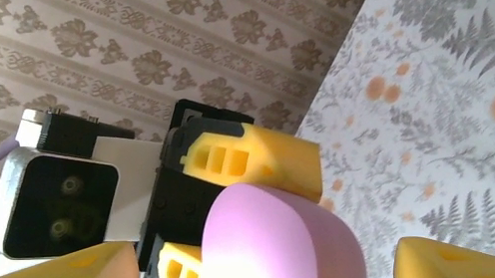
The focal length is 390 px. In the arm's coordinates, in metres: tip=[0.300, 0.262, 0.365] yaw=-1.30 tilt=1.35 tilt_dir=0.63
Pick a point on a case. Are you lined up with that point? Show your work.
Case: at (283, 268)
Spot straight below the gripper: (274, 258)
Error right in the picture ≈ 0.001 m
Error up in the picture ≈ -0.002 m
Picture right, in the arm's axes = (cos(yaw), sin(yaw)) = (cos(-1.30), sin(-1.30)) = (0.267, -0.964)
Picture up, in the arm's axes = (-sin(yaw), cos(yaw)) = (0.964, 0.267)
Move = error right × picture right + error up × picture up = 0.001 × (0.267, -0.964) + (-0.002) × (0.964, 0.267) = (-0.002, -0.001) m
Target = tip + move = (0.300, 0.262) + (-0.002, -0.001) = (0.298, 0.261) m
Distance to move = √((-0.002)² + (-0.001)²) = 0.002 m
Lined up (within 0.02 m)? 0.002 < 0.02, so yes
